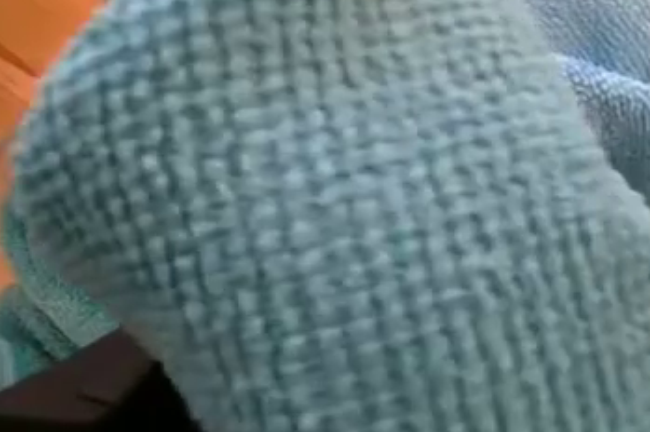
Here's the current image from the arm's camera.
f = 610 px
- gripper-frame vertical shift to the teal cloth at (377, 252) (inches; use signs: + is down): -1
